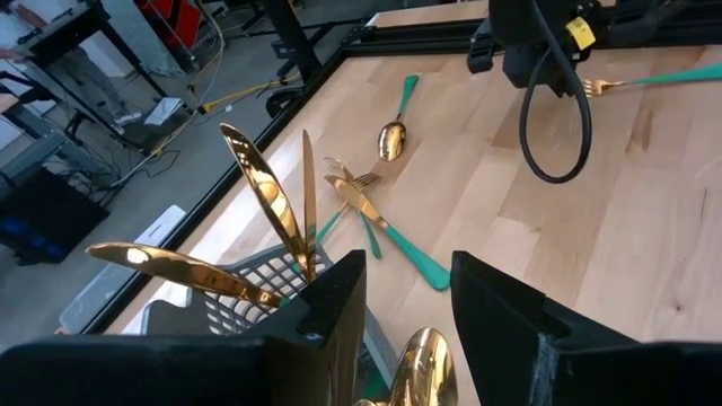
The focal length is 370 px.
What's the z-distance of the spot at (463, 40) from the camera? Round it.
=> Looks like 24 inches.
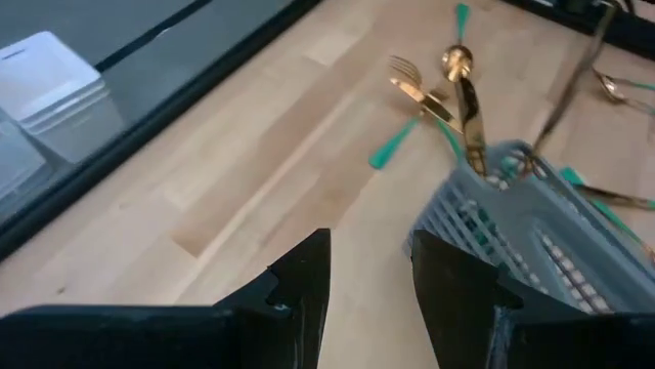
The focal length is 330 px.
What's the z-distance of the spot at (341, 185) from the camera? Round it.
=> Looks like 15 inches.
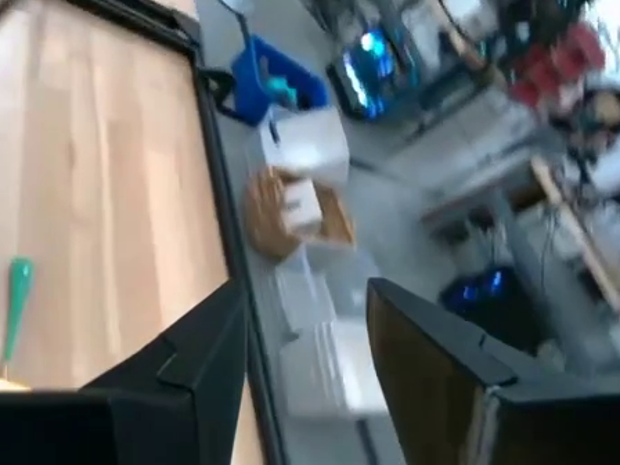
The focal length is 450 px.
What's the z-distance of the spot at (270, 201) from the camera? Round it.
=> Looks like 71 inches.
